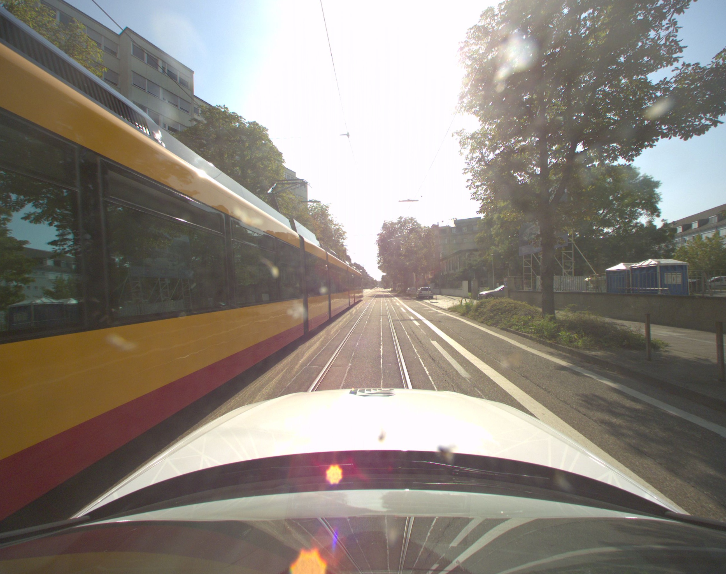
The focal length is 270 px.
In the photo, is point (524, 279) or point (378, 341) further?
point (524, 279)

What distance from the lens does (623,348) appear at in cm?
615

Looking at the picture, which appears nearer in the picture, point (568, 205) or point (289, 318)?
point (289, 318)

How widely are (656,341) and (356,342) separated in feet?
23.4

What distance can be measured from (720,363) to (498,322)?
5.88m

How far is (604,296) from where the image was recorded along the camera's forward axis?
449 inches

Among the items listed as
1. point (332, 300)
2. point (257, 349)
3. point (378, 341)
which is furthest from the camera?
point (332, 300)

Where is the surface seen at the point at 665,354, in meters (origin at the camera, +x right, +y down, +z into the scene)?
(6.07, 1.40, 5.53)

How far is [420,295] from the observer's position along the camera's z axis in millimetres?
31688

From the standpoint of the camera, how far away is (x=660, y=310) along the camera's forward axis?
9091mm

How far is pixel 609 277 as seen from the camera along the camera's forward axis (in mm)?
12507

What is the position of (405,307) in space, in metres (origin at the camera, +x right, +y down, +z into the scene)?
(2.75, 1.58, 19.90)

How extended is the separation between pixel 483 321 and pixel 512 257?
2330cm

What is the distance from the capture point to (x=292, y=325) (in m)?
6.34

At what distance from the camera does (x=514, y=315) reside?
33.6ft

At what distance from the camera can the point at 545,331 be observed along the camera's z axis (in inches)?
299

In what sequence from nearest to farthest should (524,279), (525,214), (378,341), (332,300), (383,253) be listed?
1. (378,341)
2. (525,214)
3. (332,300)
4. (524,279)
5. (383,253)

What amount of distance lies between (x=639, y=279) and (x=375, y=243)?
47.7 metres

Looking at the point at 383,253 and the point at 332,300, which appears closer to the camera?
the point at 332,300

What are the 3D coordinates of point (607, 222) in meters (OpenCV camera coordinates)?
(21.79, -5.66, 24.73)

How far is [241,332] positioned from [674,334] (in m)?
10.8

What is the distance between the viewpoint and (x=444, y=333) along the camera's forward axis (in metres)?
8.64

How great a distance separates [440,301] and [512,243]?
1124 centimetres
